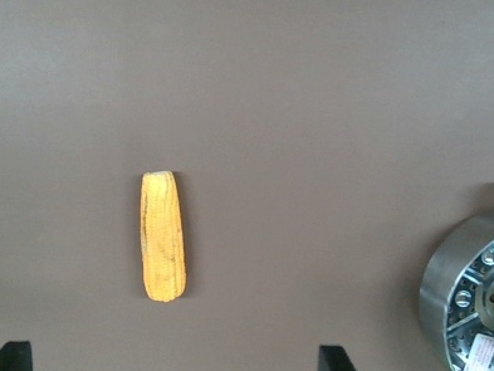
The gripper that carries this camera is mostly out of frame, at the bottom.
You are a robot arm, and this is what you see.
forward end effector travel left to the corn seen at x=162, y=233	397 mm.
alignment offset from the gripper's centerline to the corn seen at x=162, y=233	42 mm left, then 49 mm down.
